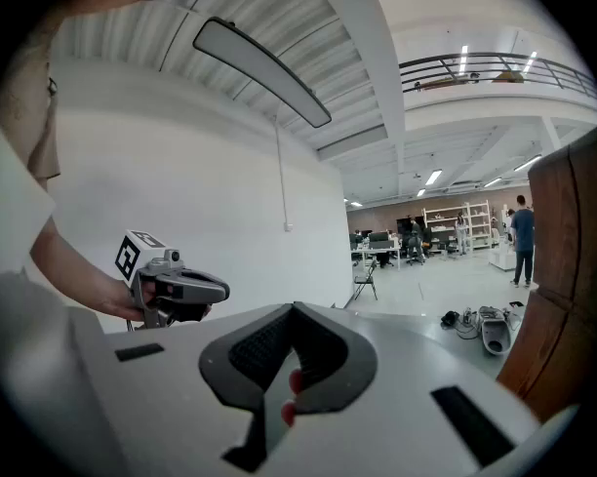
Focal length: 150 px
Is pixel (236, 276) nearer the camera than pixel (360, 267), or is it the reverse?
Between pixel (236, 276) and pixel (360, 267), the one that comes first in depth is pixel (236, 276).

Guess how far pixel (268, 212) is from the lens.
The camera's distance to pixel (268, 212) comes out to 4.3 feet.

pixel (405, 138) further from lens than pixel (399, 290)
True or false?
false

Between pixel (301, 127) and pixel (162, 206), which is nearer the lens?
Of pixel (162, 206) and pixel (301, 127), the camera is closer to pixel (162, 206).

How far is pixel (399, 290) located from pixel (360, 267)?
The straight-line distance between pixel (399, 290) and pixel (360, 267) is 7.5 feet.

